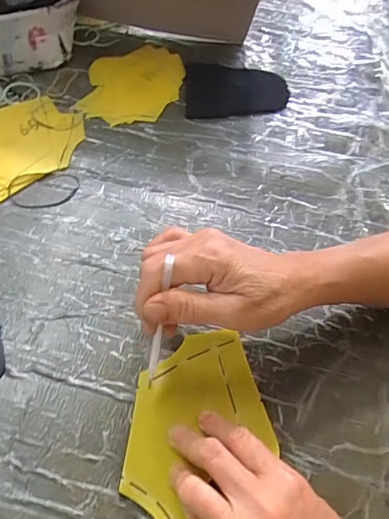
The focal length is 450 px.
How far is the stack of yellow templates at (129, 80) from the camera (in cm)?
55.2
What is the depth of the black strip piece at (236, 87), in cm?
54.8
